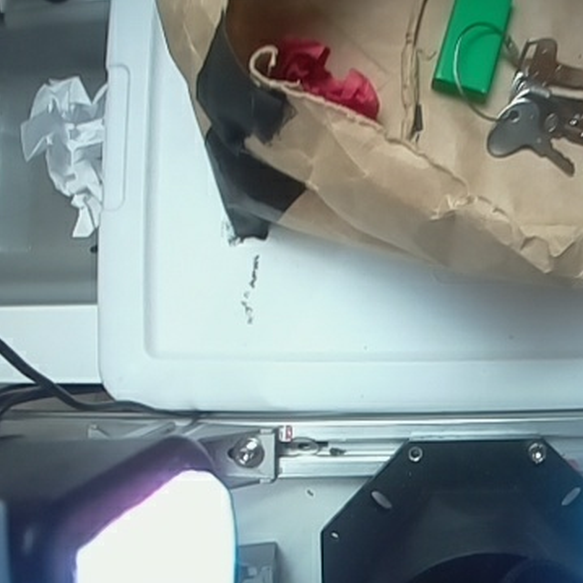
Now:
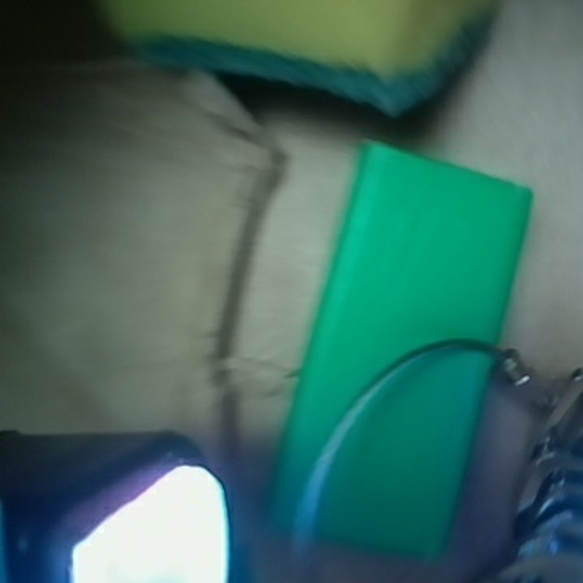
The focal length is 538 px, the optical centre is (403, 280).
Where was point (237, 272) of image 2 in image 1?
[417, 20]
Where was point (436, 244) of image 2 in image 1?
[484, 3]
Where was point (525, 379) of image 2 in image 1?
[511, 53]
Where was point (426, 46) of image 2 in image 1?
out of view
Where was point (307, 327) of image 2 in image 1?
[439, 38]
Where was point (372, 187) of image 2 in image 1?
out of view
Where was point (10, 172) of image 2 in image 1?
out of view
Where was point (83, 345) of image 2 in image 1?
[364, 41]
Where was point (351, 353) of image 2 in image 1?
[458, 31]
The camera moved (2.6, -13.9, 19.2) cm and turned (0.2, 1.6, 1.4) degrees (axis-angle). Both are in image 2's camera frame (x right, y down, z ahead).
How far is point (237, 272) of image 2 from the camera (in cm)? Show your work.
Same point in image 1: (417, 20)
Lens distortion: small
Without the rotation = (417, 20) rotated by (-0.2, -1.6, -1.4) degrees = (396, 22)
Disparity in y = 22 - 272 = -250 px
Pixels from centre = 22 - 280 = -258 px
Depth = (focal length · move down - pixels from centre · move ahead) / disparity = (538 · (-13.9) - (-258) · 19.2) / (-250) = (-7478.2 - (-4953.6)) / (-250) = -2524.6 / (-250) = 10.1 cm
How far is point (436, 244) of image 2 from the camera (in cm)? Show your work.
Same point in image 1: (484, 3)
Lens distortion: too large to triangulate
Depth ≈ 8.4 cm
